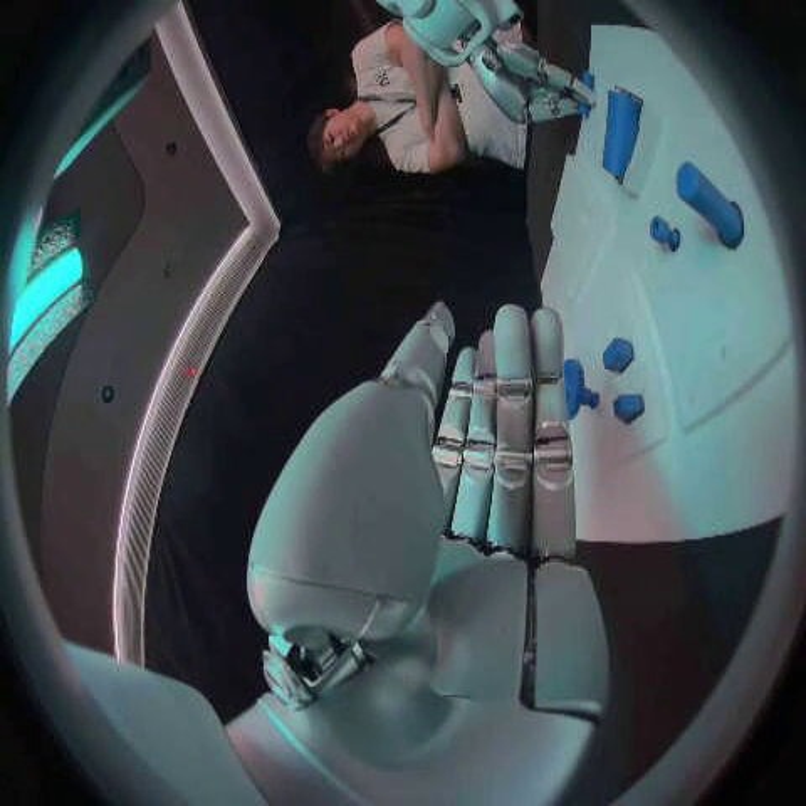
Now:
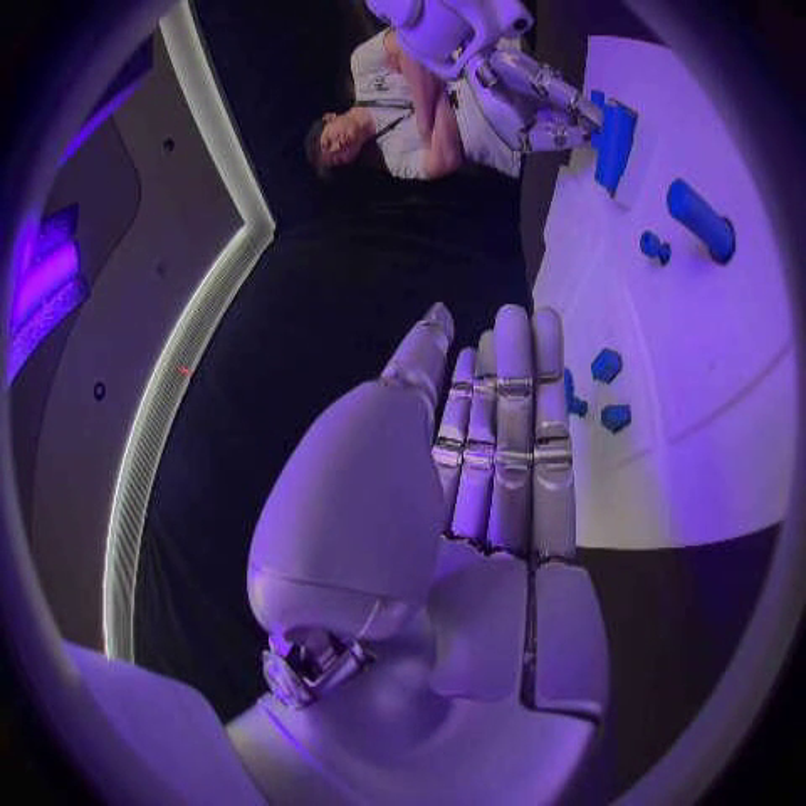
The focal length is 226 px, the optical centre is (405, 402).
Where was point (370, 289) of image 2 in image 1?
[376, 285]
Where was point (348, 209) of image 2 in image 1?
[352, 205]
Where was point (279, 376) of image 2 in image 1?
[287, 374]
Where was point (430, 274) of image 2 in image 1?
[436, 268]
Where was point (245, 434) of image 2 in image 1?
[254, 432]
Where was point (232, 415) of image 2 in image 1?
[240, 414]
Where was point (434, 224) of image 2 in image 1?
[439, 218]
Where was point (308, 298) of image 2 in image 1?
[314, 295]
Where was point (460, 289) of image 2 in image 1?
[467, 283]
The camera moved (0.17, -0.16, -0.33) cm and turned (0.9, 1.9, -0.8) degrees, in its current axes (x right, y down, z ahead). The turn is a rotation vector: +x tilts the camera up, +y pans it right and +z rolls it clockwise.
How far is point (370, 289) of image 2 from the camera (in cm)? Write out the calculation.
Same point in image 1: (376, 285)
Lens distortion: too large to triangulate
Depth by eye ≈ 111.0 cm
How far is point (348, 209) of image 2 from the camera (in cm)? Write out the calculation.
Same point in image 1: (352, 205)
Lens distortion: too large to triangulate
Depth by eye ≈ 145.5 cm
